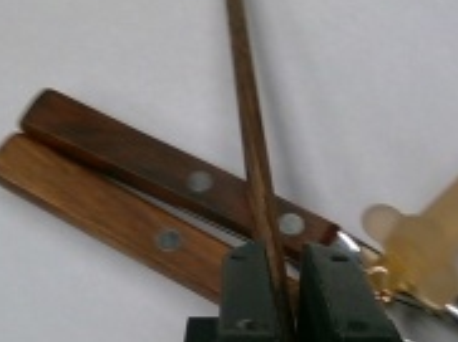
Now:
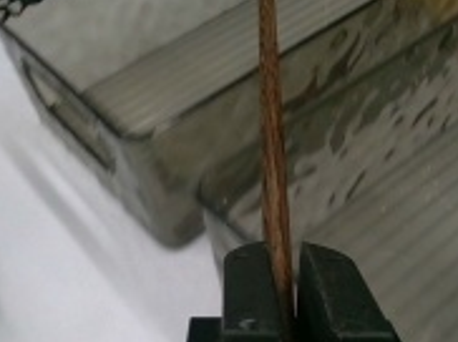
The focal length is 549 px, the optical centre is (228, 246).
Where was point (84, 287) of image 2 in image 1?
out of view
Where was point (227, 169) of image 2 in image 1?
out of view
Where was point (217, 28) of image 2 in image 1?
out of view
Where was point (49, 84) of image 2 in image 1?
out of view
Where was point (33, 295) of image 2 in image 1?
out of view
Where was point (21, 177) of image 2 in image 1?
out of view
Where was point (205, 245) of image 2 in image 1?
out of view
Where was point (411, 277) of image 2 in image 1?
out of view
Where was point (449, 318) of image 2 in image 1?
out of view
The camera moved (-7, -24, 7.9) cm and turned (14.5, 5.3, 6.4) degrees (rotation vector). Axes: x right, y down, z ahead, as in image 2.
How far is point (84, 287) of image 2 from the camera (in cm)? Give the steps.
Match in image 1: out of view, so can't triangulate
Depth by eye ≈ 26.8 cm
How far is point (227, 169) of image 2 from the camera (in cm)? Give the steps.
Match in image 1: out of view, so can't triangulate
Depth by eye ≈ 19.9 cm
